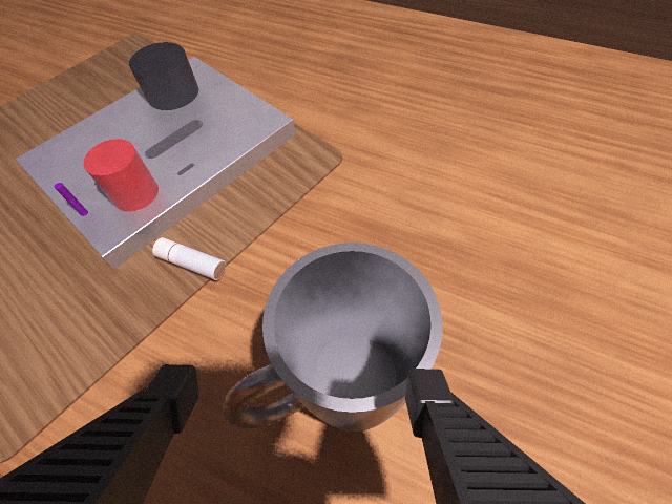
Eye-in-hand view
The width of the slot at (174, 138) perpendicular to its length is 1.3 cm.
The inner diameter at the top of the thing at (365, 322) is 6.2 cm.
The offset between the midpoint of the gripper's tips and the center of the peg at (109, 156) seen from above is 21.7 cm.
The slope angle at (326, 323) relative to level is 85°.
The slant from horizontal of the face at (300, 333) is 86°.
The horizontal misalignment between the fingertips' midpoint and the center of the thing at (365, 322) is 3.5 cm.
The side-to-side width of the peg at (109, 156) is 3.3 cm.
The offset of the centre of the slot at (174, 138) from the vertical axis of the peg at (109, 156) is 5.9 cm.
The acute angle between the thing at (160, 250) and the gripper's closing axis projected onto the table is 23°.
